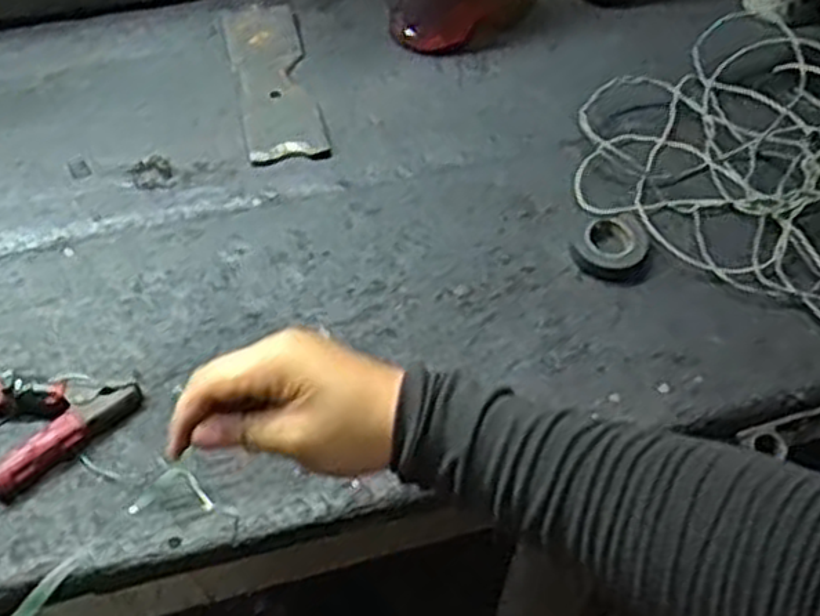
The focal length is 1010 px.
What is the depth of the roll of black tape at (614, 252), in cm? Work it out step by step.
Edges: (569, 247), (650, 247)
Actual size ~ 6.3 cm
Apparent size = 650 - 569 = 81 px
Depth = focal length * actual size / apparent size = 1010 * 6.3 / 81 = 78.6 cm
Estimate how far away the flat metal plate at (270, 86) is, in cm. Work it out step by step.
Edges: (255, 5), (287, 158)
Actual size ~ 14.4 cm
Apparent size = sqrt((287 - 255)**2 + (158 - 5)**2) = 156 px
Depth = focal length * actual size / apparent size = 1010 * 14.4 / 156 = 93.2 cm
